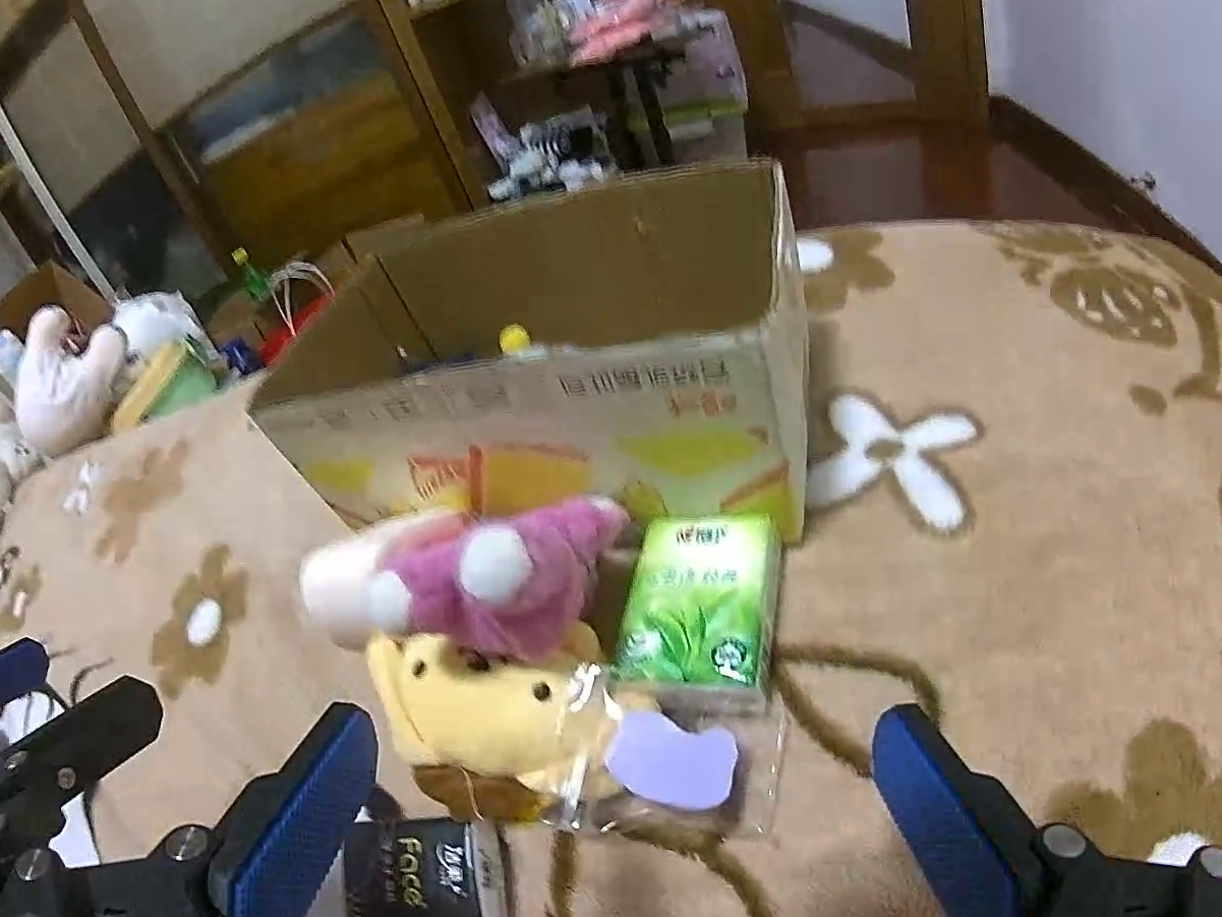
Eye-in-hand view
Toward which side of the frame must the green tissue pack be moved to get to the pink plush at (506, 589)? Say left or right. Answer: left
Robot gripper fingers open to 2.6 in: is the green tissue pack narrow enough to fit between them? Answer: yes
